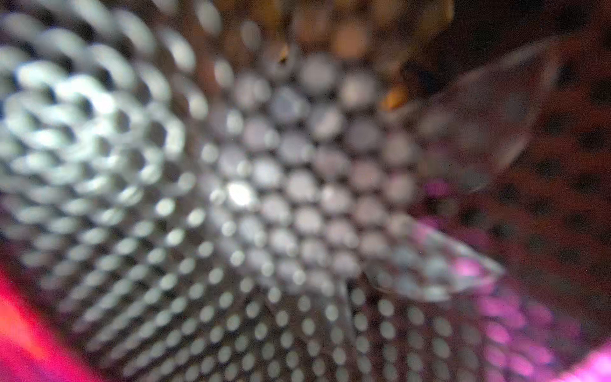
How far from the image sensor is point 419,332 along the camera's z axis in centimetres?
6.4

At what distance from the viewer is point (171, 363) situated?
6.2cm

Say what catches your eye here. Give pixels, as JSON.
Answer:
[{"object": "blurred perforated grille", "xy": [264, 198]}]

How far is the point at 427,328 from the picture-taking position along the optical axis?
64 mm

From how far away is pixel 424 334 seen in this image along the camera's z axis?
0.065 m

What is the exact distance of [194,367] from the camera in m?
0.080

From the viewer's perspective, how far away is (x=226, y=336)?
7.1 cm

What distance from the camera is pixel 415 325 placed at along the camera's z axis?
0.210ft

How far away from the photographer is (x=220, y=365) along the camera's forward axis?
7.1 cm
